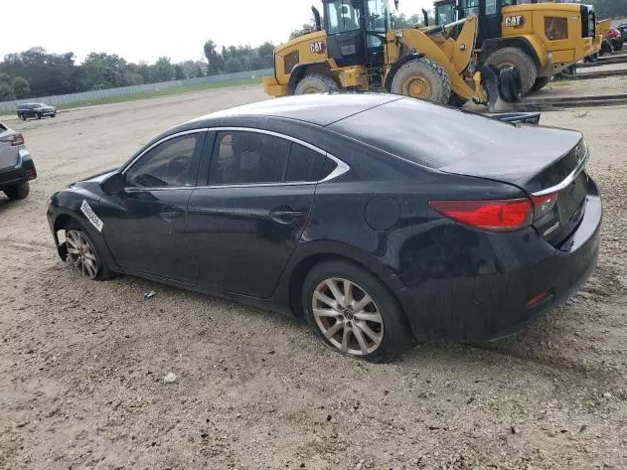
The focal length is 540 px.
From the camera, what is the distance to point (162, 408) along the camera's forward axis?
3125 mm

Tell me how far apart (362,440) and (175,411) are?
1.11m

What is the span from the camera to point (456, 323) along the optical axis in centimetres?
286

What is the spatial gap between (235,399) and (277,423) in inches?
14.3

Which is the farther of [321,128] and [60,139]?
[60,139]

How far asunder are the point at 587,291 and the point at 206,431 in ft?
8.91

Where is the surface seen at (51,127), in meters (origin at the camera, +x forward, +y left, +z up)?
(27.68, 13.41, 5.48)

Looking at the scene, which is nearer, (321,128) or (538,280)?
(538,280)

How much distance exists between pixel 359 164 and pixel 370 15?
432 inches

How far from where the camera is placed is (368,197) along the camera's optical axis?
298 cm

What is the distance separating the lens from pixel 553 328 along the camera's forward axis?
3376 millimetres

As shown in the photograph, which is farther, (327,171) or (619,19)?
(619,19)

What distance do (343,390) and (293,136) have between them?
1.56 meters

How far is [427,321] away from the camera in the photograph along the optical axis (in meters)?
2.92

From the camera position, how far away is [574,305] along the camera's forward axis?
361cm

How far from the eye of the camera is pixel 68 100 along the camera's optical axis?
68.1m

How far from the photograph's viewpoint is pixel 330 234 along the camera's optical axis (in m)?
3.08

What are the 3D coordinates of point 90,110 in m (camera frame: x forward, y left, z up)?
(42.28, 17.37, 9.70)

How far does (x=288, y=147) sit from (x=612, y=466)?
238 cm

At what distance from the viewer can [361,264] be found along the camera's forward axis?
3.06 metres

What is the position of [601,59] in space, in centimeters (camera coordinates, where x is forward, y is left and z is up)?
(2246, -1198, 731)

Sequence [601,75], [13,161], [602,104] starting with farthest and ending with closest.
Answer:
[601,75] → [602,104] → [13,161]

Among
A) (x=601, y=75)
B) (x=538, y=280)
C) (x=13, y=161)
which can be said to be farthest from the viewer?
(x=601, y=75)
